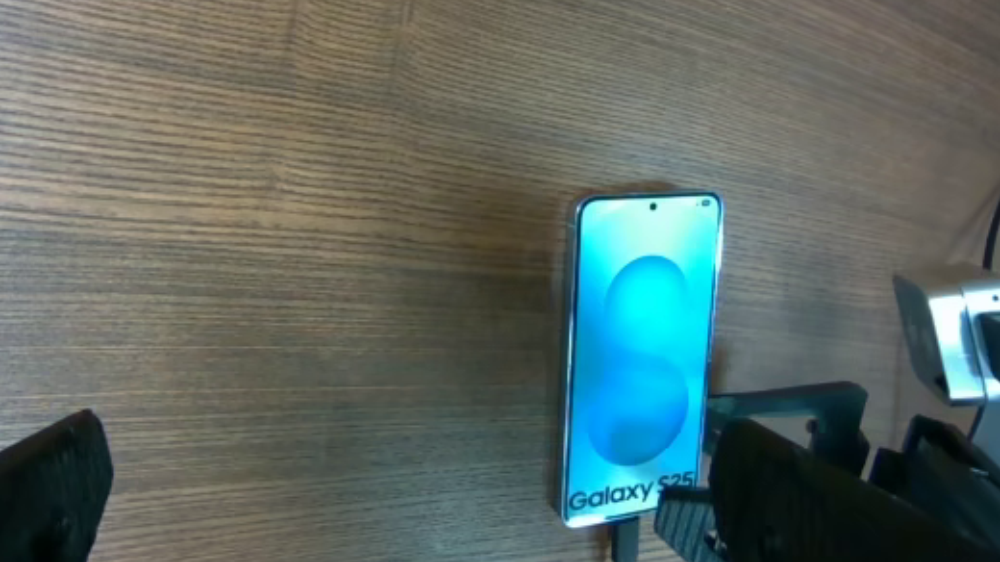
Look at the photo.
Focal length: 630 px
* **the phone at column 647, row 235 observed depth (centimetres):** 26.0
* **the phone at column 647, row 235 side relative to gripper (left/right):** right
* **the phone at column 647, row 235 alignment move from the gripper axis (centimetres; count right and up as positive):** 9.5, -4.5
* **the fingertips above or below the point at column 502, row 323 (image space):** below
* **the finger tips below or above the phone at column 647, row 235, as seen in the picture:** below
